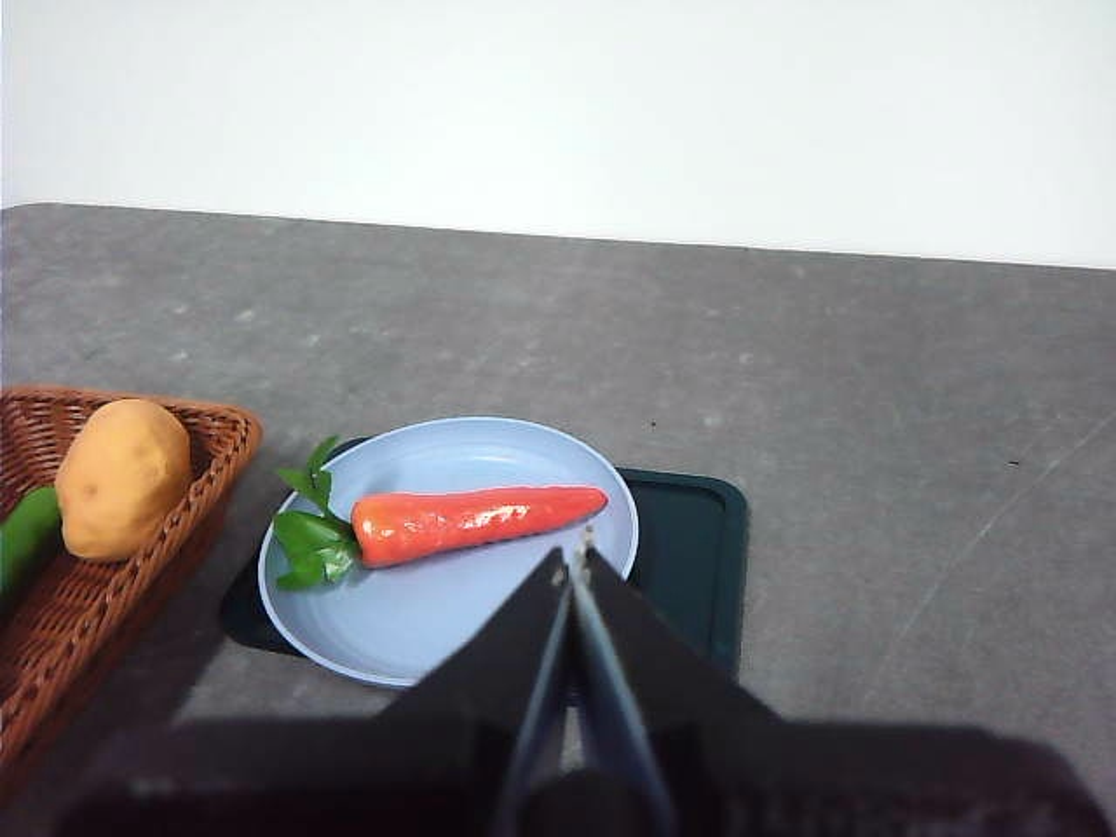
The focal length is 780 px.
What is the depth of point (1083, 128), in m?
0.642
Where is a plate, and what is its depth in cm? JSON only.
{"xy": [381, 626], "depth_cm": 40.3}
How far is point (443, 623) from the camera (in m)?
0.405
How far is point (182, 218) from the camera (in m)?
0.876
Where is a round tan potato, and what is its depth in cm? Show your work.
Pixel: (122, 478)
Opposite edges: (67, 547), (168, 414)
Size in pixels = √((168 − 67)² + (547 − 414)²) = 167 px
Actual size ≈ 8.5 cm
Distance from the camera = focal length × actual size / size in pixels = 780 × 8.5 / 167 = 39.7 cm
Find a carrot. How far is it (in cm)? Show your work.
Pixel: (401, 527)
Opposite edges: (356, 535), (584, 486)
Size in pixels = √((584 − 356)² + (535 − 486)²) = 233 px
Actual size ≈ 12.9 cm
Distance from the camera = focal length × actual size / size in pixels = 780 × 12.9 / 233 = 43.2 cm
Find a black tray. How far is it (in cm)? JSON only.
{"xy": [691, 557], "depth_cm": 44.0}
